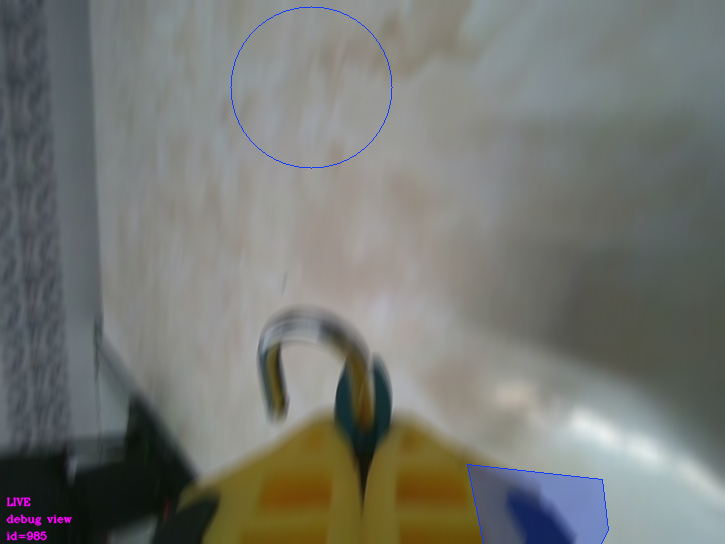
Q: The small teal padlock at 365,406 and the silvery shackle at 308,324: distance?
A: 1.9 cm
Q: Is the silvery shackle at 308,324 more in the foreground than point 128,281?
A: yes
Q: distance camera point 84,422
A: 63.6 cm
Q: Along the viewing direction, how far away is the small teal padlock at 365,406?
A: 8.4 cm
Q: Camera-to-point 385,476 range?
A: 6.8 cm
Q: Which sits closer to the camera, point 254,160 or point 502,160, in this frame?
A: point 502,160
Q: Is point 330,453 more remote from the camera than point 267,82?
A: no
